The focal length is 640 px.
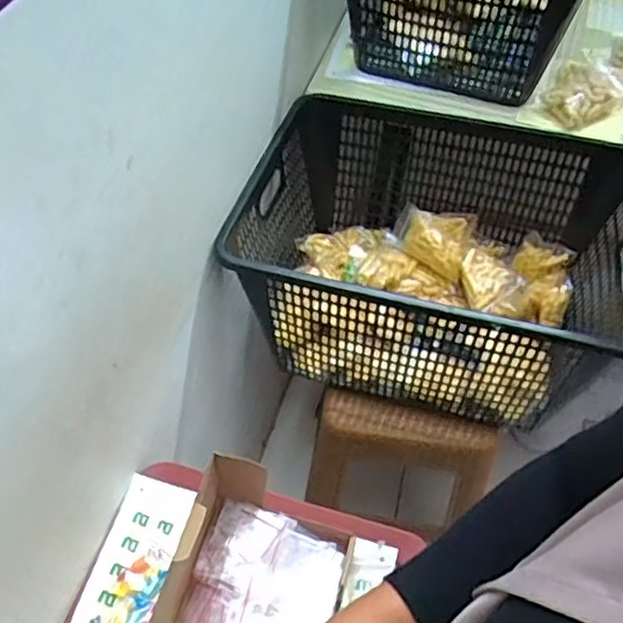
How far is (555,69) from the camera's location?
1071 millimetres

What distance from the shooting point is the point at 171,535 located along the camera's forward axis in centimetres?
73.9

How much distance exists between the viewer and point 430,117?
3.340 ft

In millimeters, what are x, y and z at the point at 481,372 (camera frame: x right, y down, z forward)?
(226, 81, 855)

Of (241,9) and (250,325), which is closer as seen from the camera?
(241,9)

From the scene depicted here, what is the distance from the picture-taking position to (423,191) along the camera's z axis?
1.10 m

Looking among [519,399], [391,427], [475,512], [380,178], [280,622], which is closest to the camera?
[475,512]

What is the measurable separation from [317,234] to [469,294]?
0.922 ft

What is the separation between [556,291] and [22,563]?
82.5 cm

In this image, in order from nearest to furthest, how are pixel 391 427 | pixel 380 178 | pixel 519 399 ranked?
pixel 519 399, pixel 391 427, pixel 380 178

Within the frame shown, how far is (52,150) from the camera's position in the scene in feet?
1.57

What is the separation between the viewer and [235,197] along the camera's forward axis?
0.87 meters

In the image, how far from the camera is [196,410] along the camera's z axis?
99.4 cm

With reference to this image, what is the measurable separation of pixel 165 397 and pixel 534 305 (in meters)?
0.60

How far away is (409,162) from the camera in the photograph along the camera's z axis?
1.08m

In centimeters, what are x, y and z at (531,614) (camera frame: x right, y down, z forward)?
(9.2, 12.7, 26.9)

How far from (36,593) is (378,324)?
0.48 meters

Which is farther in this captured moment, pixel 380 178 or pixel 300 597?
pixel 380 178

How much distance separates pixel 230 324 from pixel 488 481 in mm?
465

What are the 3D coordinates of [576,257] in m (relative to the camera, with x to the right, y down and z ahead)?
(0.423, -0.086, 1.022)

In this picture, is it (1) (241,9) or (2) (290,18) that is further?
(2) (290,18)

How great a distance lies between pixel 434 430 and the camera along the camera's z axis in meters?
1.00

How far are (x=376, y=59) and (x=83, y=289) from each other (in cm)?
71.7
